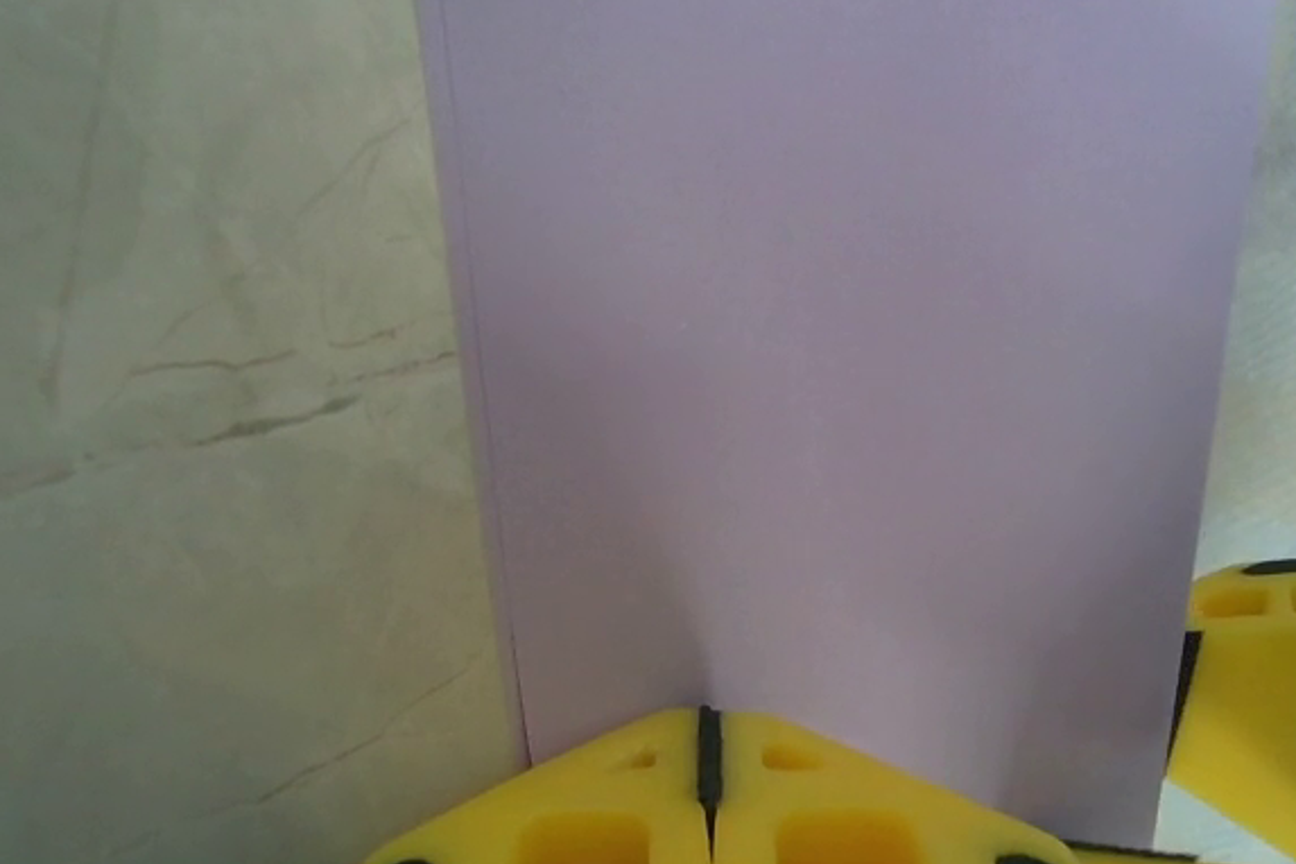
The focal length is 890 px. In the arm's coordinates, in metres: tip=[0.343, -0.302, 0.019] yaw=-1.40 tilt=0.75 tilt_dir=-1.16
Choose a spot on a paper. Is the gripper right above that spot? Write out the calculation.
Paper: at (842, 265)
Going straight down, the gripper lands at: (693, 750)
Offset right in the image ≈ 0.017 m
Offset up in the image ≈ 0.050 m
Image right, in the arm's axes = (cos(yaw), sin(yaw)) = (cos(-1.40), sin(-1.40)) = (0.170, -0.985)
Image up, in the arm's axes = (-sin(yaw), cos(yaw)) = (0.985, 0.170)
Move = offset right × image right + offset up × image up = 0.017 × (0.170, -0.985) + 0.050 × (0.985, 0.170) = (0.052, -0.008) m
New position = tip + move = (0.343, -0.302) + (0.052, -0.008) = (0.395, -0.310) m
Length of the move = √(0.052² + (-0.008)²) = 0.053 m
Lined up (within 0.02 m)? 0.053 ≥ 0.02, so no
